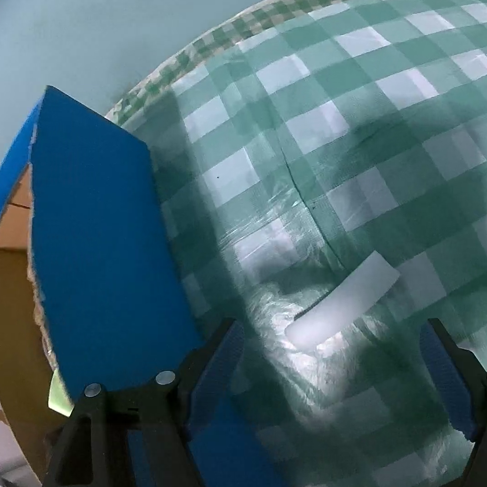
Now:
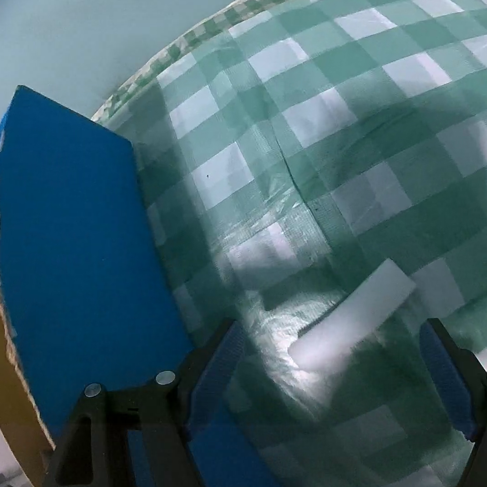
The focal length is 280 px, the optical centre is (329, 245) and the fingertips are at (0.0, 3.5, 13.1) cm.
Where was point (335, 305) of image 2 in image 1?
[328, 292]
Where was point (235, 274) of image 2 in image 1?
[240, 265]
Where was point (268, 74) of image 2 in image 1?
[274, 87]
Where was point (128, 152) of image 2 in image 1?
[145, 154]
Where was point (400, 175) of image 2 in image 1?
[388, 179]
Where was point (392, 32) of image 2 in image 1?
[386, 49]
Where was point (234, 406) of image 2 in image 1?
[235, 387]
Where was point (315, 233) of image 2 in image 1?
[312, 228]
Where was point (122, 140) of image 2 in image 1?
[139, 142]
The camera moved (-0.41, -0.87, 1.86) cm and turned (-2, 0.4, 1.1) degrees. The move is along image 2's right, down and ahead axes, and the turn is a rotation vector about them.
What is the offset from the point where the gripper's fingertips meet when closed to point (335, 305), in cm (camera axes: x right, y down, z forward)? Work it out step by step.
Match in image 1: (328, 292)
Lens distortion: small
Without the rotation = (328, 292) rotated by (2, -0.4, -1.1) degrees = (327, 282)
Shift in y = 282 - 305 = -23 px
Pixels from centre = 282 - 245 = 37 px
Depth = (focal length × move down - pixels from centre × move ahead) / shift = (280 × (-0.87) - 37 × 1.86) / (-23) = (-243.6 - 68.82) / (-23) = -312.42 / (-23) = 13.6 cm
Right of the camera = (x - centre x) × depth / focal length = (335 - 329) × 13.6 / 280 = 0.3 cm
Down from the camera = (y - centre y) × depth / focal length = (305 - 245) × 13.6 / 280 = 2.9 cm
Offset = (right, down, depth) - fingertips = (0.3, 2.9, 13.6) - (0.0, 3.5, 13.1) = (0.3, -0.6, 0.5) cm
If I closed now, would that point be between the fingertips? maybe
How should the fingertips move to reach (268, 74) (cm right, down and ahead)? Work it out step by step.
Match in image 1: (274, 87)
Lens distortion: too large to triangulate
Depth by eye ≈ 15.3 cm
Right of the camera ≈ -4.0 cm
Down from the camera ≈ -11.1 cm
Offset = (right, down, depth) - fingertips = (-4.0, -11.1, 15.3) - (0.0, 3.5, 13.1) = (-4.0, -14.6, 2.2) cm
If I closed now, would that point be between the fingertips? no
